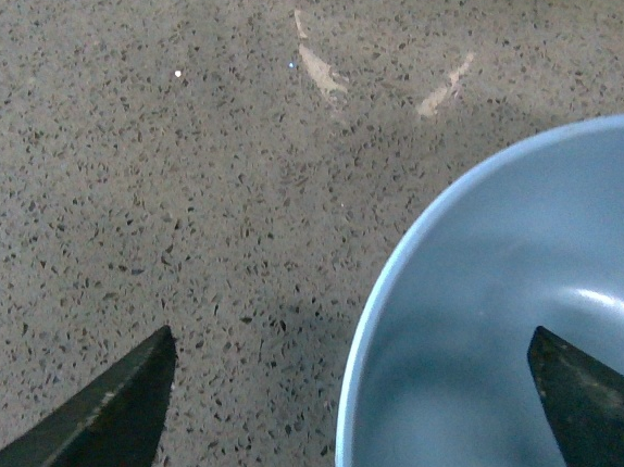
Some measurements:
depth difference (the spot at (x=74, y=325) farther than the spot at (x=623, y=121)) - 4.7 cm
the spot at (x=5, y=355) camera depth - 13.2 cm
the spot at (x=263, y=255) z-depth - 14.2 cm
the spot at (x=512, y=302) depth from viewpoint - 12.8 cm
viewer distance to the spot at (x=304, y=441) - 12.1 cm
